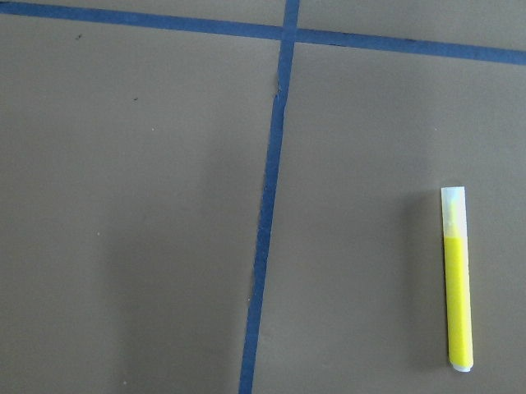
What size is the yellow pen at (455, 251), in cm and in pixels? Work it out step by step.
Real size ~ 13.4 cm
Edges: (453, 187), (461, 371)
Apparent size = sqrt((461 - 453)**2 + (371 - 187)**2) = 184 px
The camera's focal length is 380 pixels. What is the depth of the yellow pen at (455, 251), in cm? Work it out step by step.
Depth = focal length * real size / apparent size = 380 * 13.4 / 184 = 27.7 cm
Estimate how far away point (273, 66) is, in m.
0.286
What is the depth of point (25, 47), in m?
0.294
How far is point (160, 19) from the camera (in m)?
0.289
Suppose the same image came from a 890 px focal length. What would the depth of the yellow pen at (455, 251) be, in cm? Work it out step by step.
Depth = focal length * real size / apparent size = 890 * 13.4 / 184 = 64.8 cm
